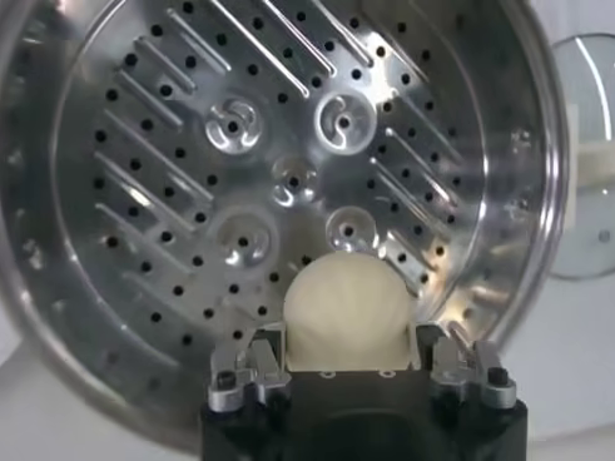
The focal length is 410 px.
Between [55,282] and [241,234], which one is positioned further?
[241,234]

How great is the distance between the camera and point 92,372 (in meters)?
0.20

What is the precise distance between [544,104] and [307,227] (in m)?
0.16

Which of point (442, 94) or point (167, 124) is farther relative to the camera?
point (442, 94)

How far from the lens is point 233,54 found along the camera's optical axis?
0.26 meters

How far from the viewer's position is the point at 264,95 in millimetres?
264

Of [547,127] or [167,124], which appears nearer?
[547,127]

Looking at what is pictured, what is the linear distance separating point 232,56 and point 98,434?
1.257ft

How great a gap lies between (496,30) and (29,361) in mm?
470

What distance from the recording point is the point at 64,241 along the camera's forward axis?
9.61 inches

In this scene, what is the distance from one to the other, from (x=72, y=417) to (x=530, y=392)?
0.53 metres

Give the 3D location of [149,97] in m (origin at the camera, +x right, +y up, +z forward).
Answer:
(-0.094, 0.080, 0.253)

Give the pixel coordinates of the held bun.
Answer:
(346,313)

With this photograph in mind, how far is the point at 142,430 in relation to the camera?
200 mm

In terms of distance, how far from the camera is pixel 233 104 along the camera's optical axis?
0.855 ft

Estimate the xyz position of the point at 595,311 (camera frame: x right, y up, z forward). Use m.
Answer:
(0.375, -0.105, 0.511)

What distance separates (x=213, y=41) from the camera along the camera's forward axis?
0.26 m

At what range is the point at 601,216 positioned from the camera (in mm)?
484
